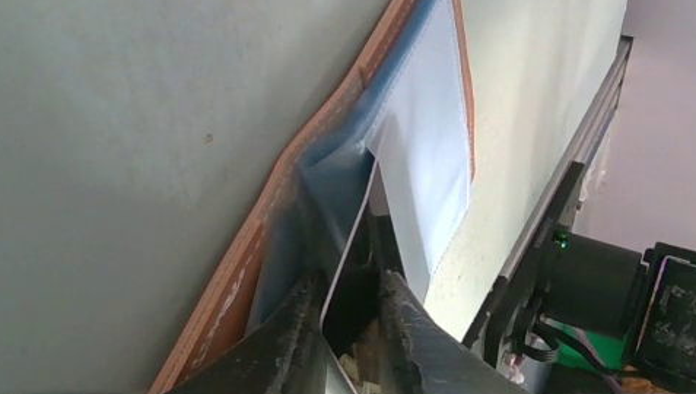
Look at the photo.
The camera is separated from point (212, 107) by 4.1 in.
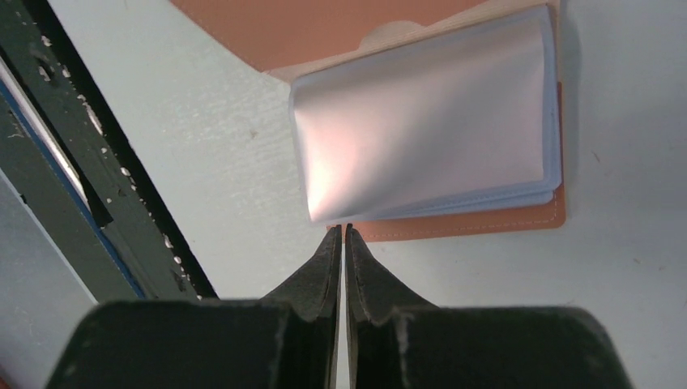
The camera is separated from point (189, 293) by 9.8 in.
